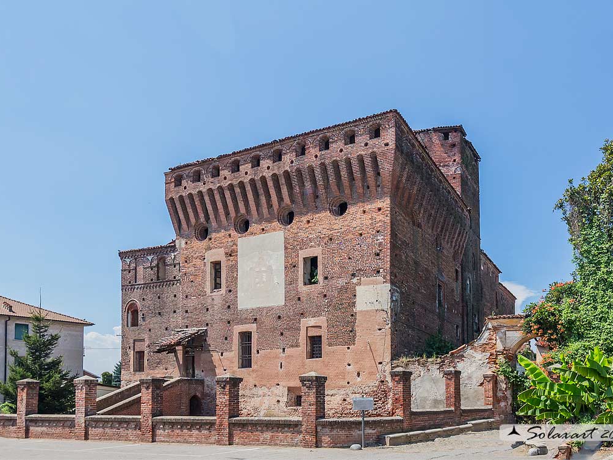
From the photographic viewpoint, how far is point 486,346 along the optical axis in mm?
26358

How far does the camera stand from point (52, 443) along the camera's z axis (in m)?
21.8

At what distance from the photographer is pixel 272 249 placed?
28604 millimetres

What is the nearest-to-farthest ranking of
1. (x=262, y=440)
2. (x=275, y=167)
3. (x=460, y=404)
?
(x=262, y=440) → (x=460, y=404) → (x=275, y=167)

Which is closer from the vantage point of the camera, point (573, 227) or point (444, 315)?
point (573, 227)

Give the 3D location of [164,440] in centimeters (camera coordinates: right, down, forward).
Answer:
(-431, 642, 2097)

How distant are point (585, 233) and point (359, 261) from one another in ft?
26.6

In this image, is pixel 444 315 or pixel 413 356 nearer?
pixel 413 356

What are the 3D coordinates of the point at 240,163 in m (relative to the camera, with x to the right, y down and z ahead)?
(-2.84, -2.88, 29.63)

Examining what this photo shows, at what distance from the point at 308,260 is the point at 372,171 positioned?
4.54 m

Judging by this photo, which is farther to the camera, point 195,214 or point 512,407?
point 195,214

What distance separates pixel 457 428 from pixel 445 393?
2.96 meters

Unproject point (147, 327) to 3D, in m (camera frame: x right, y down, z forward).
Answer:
(-8.49, 5.22, 36.75)

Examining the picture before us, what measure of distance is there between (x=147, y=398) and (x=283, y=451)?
561cm

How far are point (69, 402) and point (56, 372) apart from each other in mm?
1465

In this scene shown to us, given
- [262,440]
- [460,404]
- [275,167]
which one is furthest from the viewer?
[275,167]

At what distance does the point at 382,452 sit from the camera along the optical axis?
17.5m

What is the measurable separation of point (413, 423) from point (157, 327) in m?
19.0

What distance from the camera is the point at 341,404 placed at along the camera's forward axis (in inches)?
1001

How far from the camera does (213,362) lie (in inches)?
1142

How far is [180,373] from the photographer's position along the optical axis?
29805mm

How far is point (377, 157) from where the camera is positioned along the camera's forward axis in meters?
26.1

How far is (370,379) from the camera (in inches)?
986
